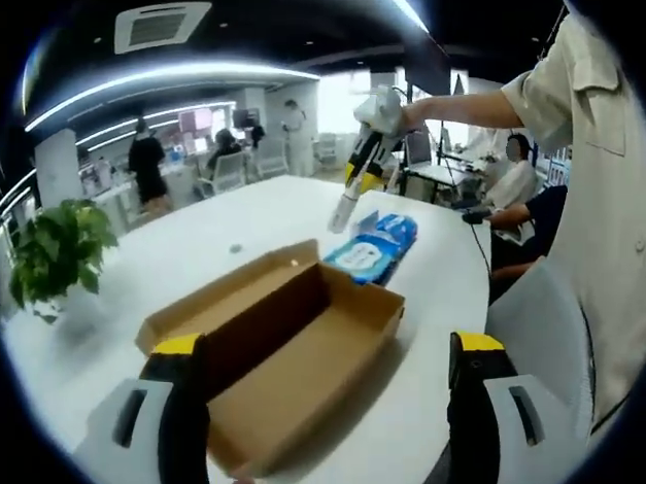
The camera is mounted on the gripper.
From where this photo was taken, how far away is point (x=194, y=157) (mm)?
The distance from the camera to point (x=194, y=157) is 2788 mm.

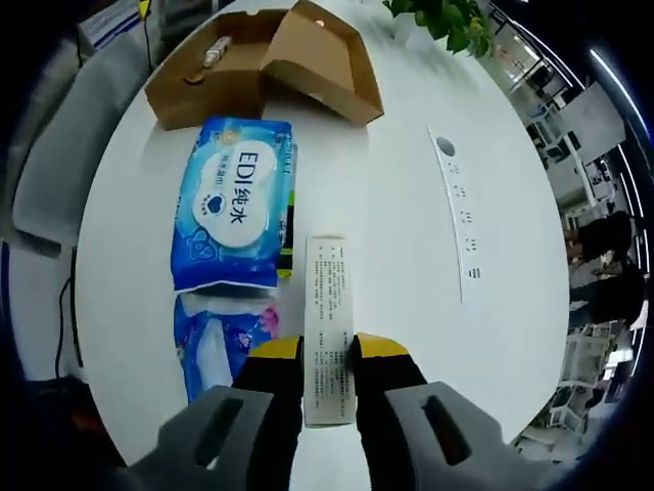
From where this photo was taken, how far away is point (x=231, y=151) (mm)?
The distance from the camera to point (x=231, y=151) is 187 mm.

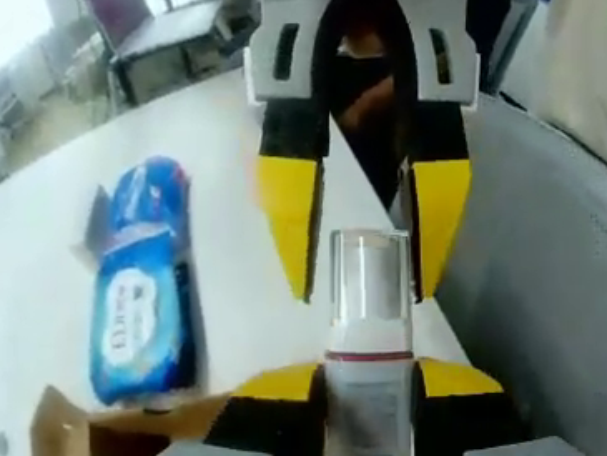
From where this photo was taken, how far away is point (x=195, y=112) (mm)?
The distance from the camera to point (x=195, y=112) is 634 mm.

